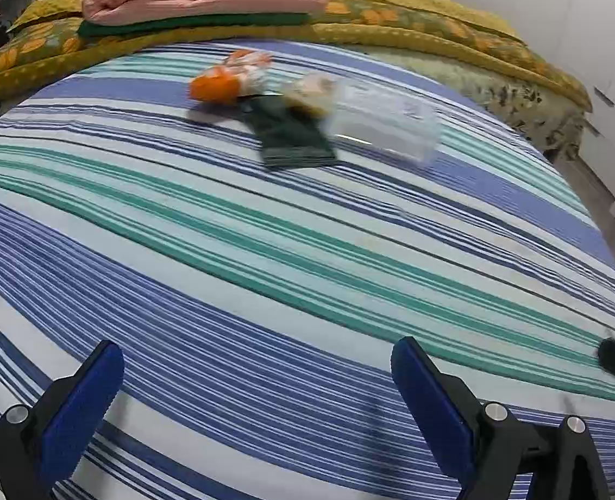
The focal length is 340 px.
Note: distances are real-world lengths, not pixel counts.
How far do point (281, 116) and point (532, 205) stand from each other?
22.9 cm

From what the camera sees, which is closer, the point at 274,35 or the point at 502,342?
the point at 502,342

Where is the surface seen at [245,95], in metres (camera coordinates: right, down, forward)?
(-0.045, -0.122, 0.238)

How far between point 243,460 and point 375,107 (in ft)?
0.759

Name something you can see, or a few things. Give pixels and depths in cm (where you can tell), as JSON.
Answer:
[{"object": "clear plastic box", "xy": [384, 122]}, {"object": "yellow floral quilt", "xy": [422, 19], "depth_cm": 50.8}, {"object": "striped sheet", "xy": [204, 237], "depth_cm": 16.5}, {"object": "orange wrapper", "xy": [214, 87], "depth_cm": 22.1}, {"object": "crumpled beige wrapper", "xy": [310, 91], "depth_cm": 22.0}, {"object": "dark green packet", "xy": [293, 137], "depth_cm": 22.0}]

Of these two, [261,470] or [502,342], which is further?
[502,342]

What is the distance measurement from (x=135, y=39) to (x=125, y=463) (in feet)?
1.484

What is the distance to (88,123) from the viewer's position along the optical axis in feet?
0.728

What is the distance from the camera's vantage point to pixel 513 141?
328 mm

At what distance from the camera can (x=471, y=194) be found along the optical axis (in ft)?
0.764

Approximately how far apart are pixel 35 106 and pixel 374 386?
1.281 feet

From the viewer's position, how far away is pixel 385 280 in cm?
16.8

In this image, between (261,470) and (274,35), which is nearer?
(261,470)

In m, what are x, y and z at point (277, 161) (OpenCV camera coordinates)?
(-0.019, -0.058, 0.212)

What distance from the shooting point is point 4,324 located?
109 millimetres

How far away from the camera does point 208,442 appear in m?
0.105

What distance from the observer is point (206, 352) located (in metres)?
0.128

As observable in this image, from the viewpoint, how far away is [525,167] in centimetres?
29.2
